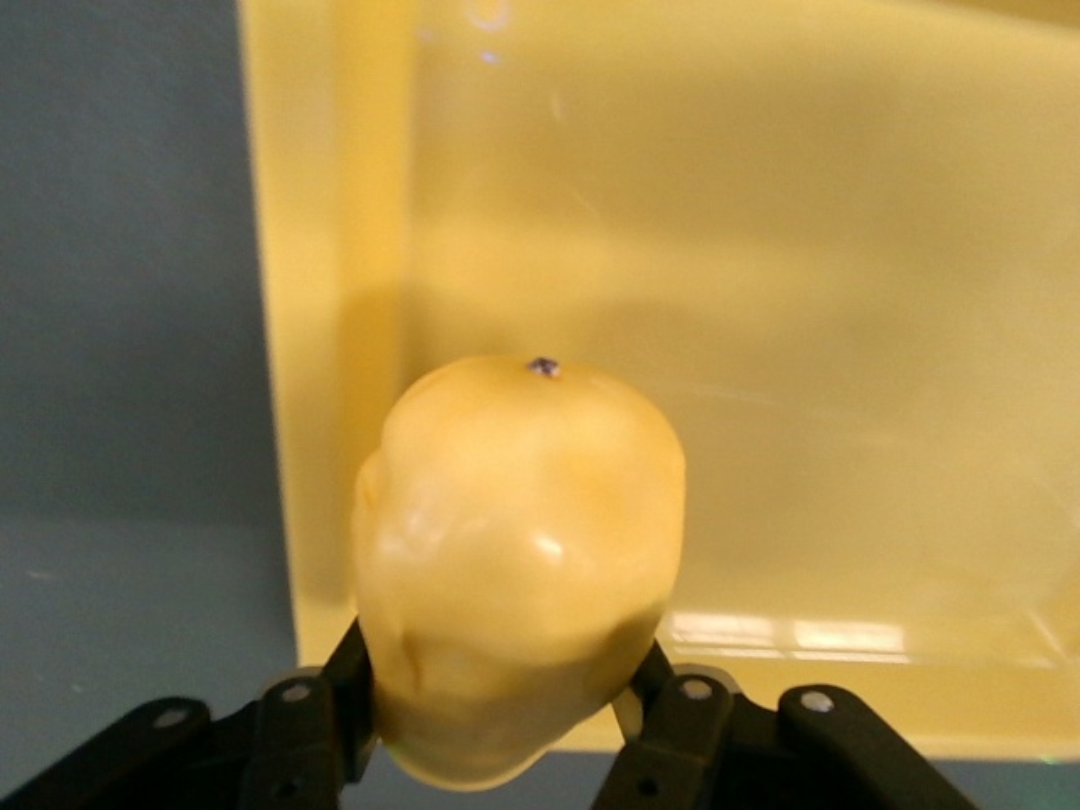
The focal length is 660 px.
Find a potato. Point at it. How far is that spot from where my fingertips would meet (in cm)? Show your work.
Where the fingertips would meet: pixel (504, 659), depth ~ 16.4 cm
Potato: pixel (517, 559), depth ~ 10.1 cm
Ahead = object depth - fingertip depth = 10.1 - 16.4 = -6.3 cm
Right of the fingertips ~ 0.6 cm
Down from the fingertips ~ -3.9 cm
Distance = sqrt(ahead**2 + right**2 + down**2) = sqrt((-6.3)**2 + 0.6**2 + (-3.9)**2) = 7.4 cm
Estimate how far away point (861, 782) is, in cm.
9.0
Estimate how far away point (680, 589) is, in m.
0.226
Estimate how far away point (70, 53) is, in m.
0.127
